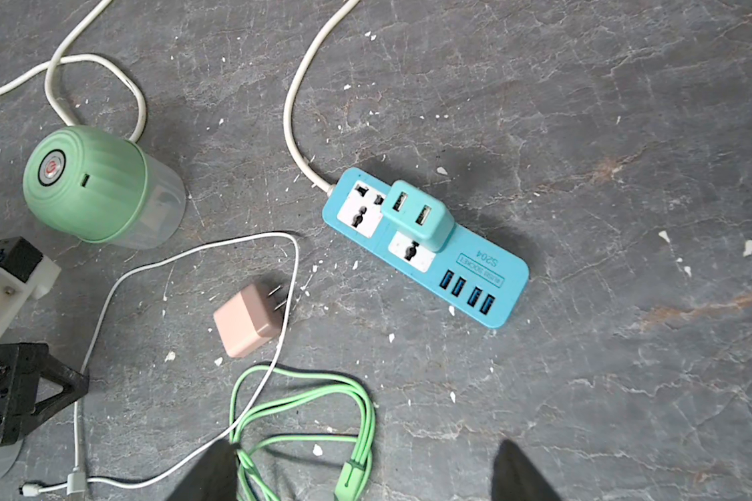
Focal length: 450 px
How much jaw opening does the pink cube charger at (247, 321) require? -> 1.9in
